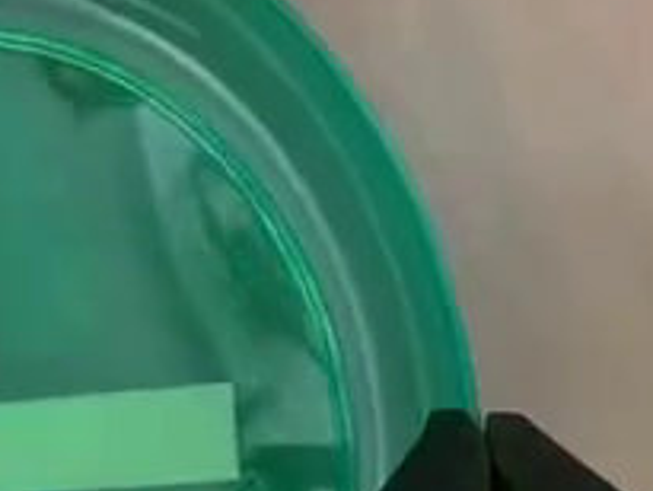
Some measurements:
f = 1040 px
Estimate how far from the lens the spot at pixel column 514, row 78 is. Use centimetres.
Approximately 14 centimetres.

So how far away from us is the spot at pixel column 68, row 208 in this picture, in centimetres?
That's 15 centimetres.

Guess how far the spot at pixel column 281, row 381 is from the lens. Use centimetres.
It's about 14 centimetres away.

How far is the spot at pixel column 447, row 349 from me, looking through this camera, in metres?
0.14 metres or so.

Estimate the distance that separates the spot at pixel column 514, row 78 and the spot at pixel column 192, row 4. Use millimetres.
About 45 millimetres, straight-line.

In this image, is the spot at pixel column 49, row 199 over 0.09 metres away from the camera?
Yes.

